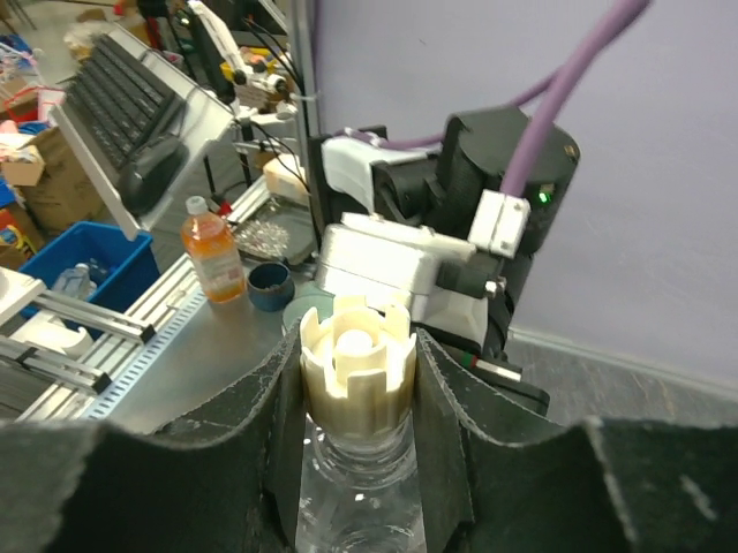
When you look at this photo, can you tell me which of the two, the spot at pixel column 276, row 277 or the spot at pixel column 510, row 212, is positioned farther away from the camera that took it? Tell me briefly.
It would be the spot at pixel column 276, row 277.

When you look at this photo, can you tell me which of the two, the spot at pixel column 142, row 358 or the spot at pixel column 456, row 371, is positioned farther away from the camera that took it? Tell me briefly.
It would be the spot at pixel column 142, row 358.

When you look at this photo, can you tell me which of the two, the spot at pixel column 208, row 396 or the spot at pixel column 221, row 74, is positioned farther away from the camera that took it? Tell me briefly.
It would be the spot at pixel column 221, row 74.

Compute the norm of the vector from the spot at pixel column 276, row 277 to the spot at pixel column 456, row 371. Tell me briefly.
Around 30.0 inches.

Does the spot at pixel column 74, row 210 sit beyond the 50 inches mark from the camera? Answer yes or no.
Yes.

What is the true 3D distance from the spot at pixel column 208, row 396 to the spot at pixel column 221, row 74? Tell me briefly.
Best guess: 36.7 inches.

